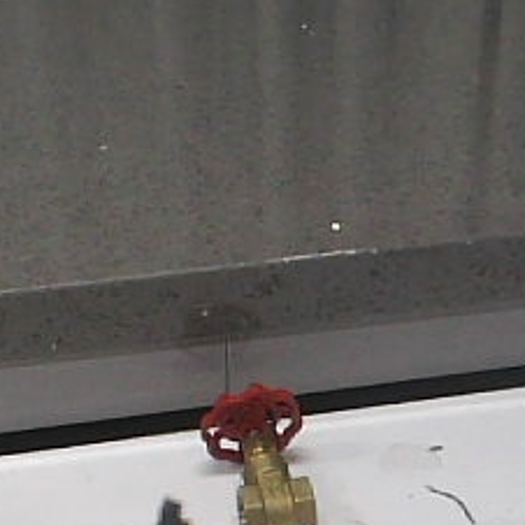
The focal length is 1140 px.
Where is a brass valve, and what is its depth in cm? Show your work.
Location: (277, 502)
Endpoints: (245, 484), (310, 484)
Span in the image = 310 - 245 = 65 px
Physical span ≈ 3.0 cm
Depth = focal length × physical span / span in the image = 1140 × 3.0 / 65 = 52.6 cm
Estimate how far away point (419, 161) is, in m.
0.675
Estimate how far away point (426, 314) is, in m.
0.598
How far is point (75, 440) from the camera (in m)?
0.612
